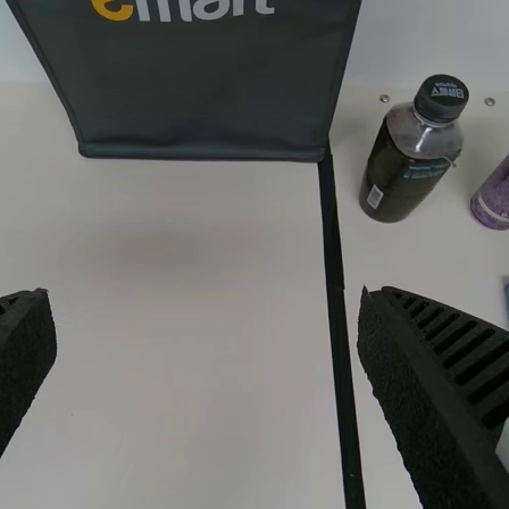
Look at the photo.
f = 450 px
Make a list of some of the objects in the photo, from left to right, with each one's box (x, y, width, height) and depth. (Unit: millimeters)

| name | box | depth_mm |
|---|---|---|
| black emart bag | [7, 0, 353, 161] | 439 |
| dark plastic bottle | [359, 75, 110, 148] | 395 |

